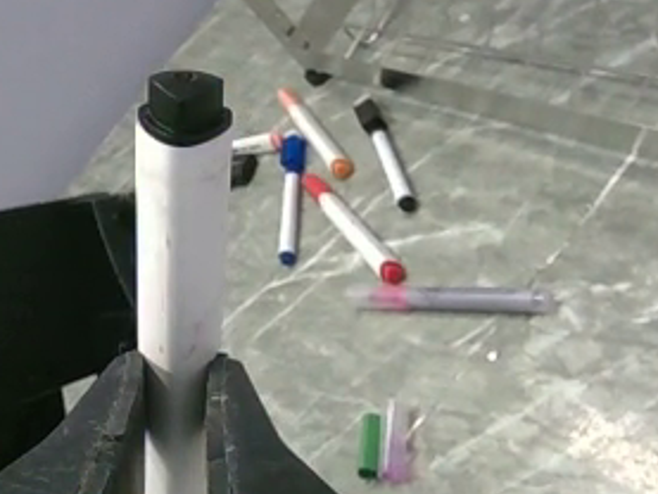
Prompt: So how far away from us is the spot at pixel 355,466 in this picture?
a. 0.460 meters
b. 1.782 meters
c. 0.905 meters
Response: a. 0.460 meters

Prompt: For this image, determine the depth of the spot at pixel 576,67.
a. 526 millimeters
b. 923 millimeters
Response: a. 526 millimeters

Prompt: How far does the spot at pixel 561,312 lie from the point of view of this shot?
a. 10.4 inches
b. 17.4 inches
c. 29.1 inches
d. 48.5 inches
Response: b. 17.4 inches

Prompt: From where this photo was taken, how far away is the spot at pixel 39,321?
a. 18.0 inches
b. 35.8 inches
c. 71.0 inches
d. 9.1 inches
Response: d. 9.1 inches

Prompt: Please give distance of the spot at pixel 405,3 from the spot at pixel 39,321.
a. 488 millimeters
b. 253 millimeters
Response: a. 488 millimeters

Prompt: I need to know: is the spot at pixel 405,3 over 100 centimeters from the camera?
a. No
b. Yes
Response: a. No

